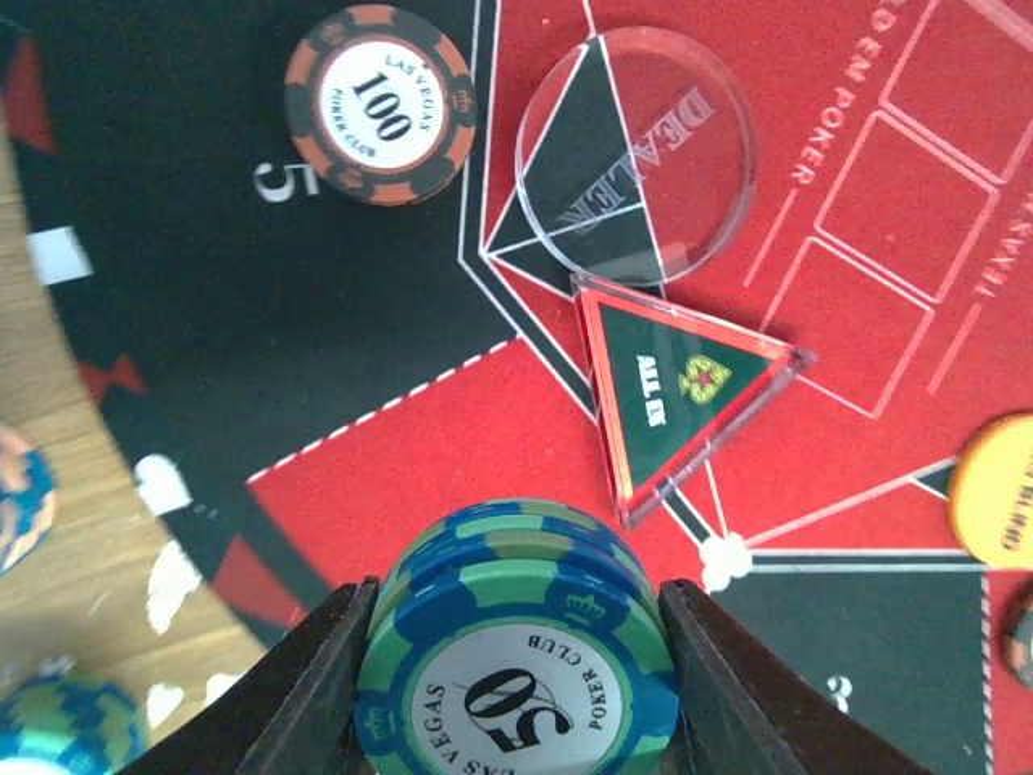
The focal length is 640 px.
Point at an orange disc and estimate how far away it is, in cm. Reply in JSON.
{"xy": [1004, 488], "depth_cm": 19.0}
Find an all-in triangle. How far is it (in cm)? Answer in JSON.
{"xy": [686, 389], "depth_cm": 16.8}
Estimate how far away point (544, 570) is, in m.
0.071
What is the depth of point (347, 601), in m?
0.082
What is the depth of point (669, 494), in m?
0.176
